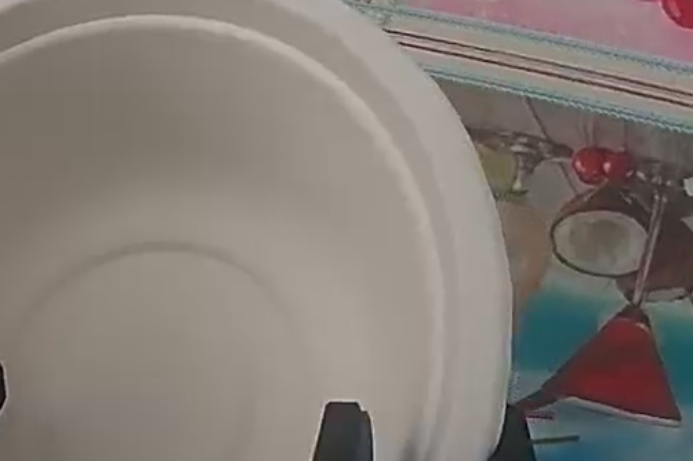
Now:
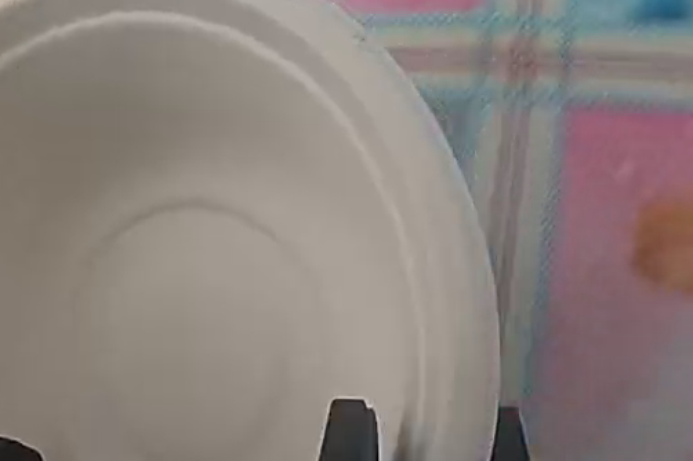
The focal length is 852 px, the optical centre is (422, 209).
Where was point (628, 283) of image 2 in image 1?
out of view
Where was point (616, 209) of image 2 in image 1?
out of view
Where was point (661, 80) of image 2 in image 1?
out of view
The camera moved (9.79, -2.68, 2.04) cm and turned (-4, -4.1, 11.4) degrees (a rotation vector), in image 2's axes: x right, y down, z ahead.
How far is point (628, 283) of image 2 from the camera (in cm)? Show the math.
Match in image 1: out of view, so can't triangulate
Depth by eye: about 17.0 cm
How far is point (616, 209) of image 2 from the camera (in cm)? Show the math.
Match in image 1: out of view, so can't triangulate
Depth by eye: about 17.6 cm
